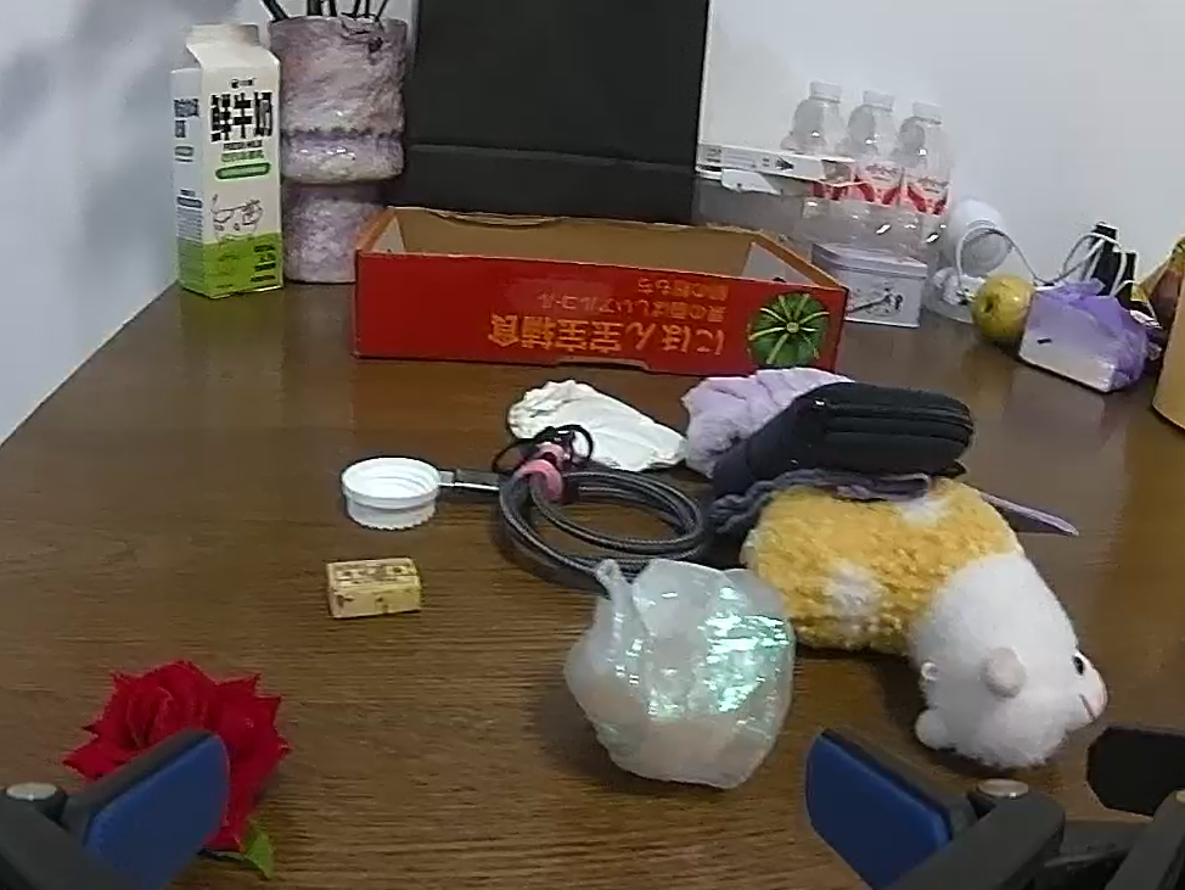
The small yellow block located at column 374, row 586 stays where it is. Does the red cardboard box located at column 594, row 308 need to be moved left or right to reach it? -> Left.
Pretend the robot grabs the bag located at column 679, row 675 and brings it to the small yellow block located at column 374, row 586. Does the gripper carry it left or right in the frame? -> Left.
Seen from the camera, does the red cardboard box located at column 594, row 308 appear farther or closer than the small yellow block located at column 374, row 586? -> Farther.
Picture-wise, does getting the bag located at column 679, row 675 to the red cardboard box located at column 594, row 308 require moving it down or up? -> Up.
